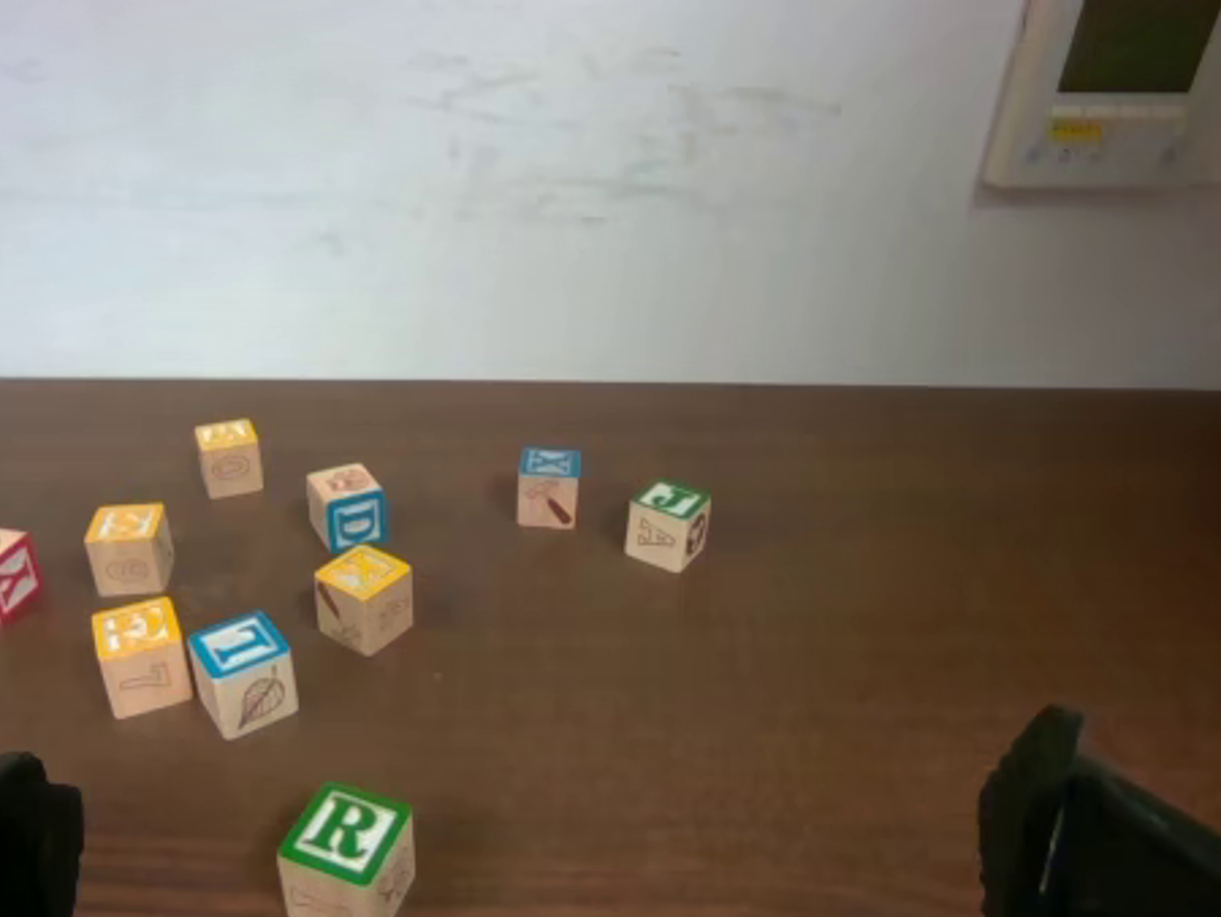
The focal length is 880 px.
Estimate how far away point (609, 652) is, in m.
0.375
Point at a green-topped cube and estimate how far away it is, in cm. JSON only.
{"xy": [345, 858], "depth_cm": 24.9}
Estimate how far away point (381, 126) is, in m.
0.542
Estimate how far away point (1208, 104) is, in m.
0.531
